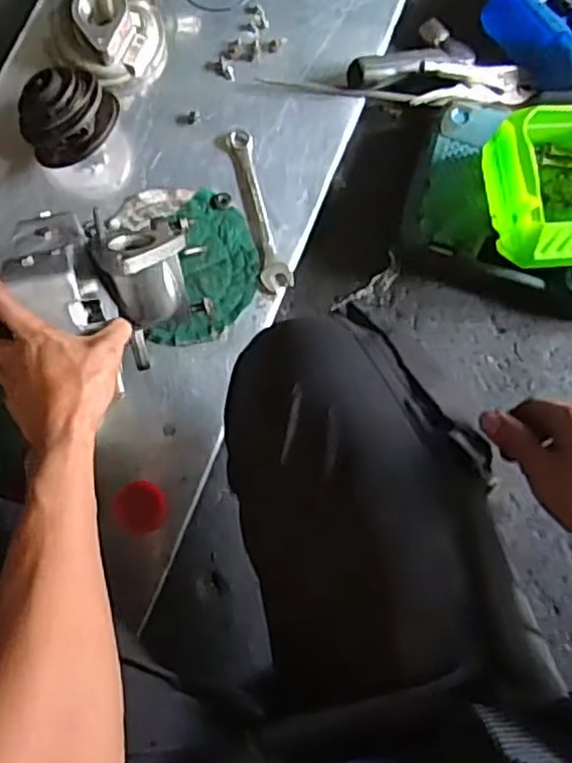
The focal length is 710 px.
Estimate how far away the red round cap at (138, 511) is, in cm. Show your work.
Opposite edges: (140, 480), (140, 536)
True size across the view: about 5.8 cm
Size in pixels = 536 - 480 = 56 px
Depth = focal length * true size / size in pixels = 710 * 5.8 / 56 = 73.5 cm
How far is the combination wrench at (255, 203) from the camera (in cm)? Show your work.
Opposite edges: (239, 130), (281, 296)
True size across the view: about 19.8 cm
Size in pixels = sqrt((281 - 239)^2 + (296 - 130)^2) = 171 px
Depth = focal length * true size / size in pixels = 710 * 19.8 / 171 = 82.2 cm
